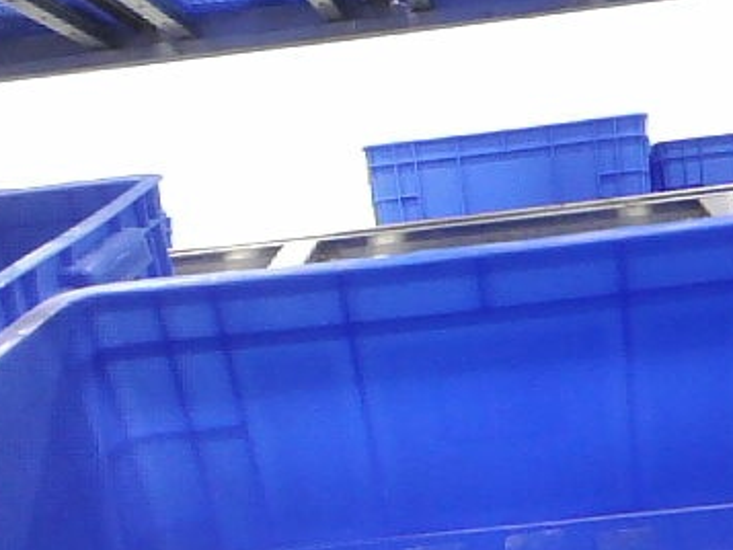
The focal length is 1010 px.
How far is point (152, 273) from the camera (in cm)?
77.3
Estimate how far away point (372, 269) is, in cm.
49.9
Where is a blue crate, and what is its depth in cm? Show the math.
Position in the image: (573, 161)
Endpoints: (372, 186), (647, 153)
Span in pixels = √((647 - 372)² + (186 - 153)²) = 277 px
Actual span ≈ 42.9 cm
Depth = focal length · actual span / span in pixels = 1010 · 42.9 / 277 = 156.4 cm
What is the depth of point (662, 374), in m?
0.519
